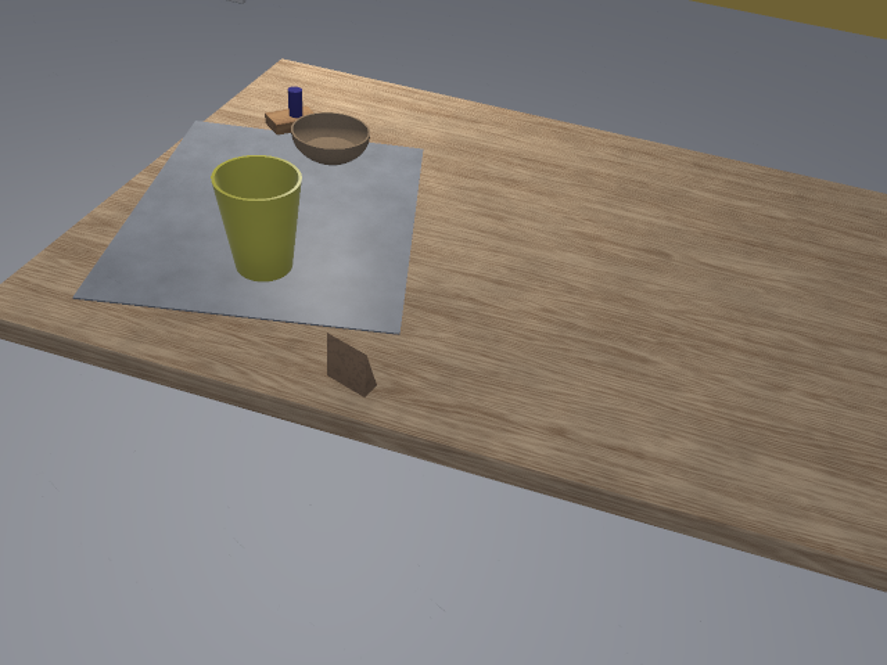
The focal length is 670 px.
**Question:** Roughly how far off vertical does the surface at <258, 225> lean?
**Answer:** 7°

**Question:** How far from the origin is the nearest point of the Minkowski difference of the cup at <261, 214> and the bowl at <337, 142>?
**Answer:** 162 mm

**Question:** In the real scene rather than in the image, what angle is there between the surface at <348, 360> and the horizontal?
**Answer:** 90°

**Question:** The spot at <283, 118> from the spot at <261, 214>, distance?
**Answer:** 346 mm

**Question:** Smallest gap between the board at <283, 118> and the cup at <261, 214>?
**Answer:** 248 mm

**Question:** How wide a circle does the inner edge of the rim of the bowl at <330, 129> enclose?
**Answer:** 95 mm

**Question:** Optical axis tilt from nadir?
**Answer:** 47°

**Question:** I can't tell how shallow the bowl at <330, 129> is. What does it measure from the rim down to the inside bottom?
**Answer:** 28 mm

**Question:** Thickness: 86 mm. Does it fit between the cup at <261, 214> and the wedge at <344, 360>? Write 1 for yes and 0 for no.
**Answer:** 1

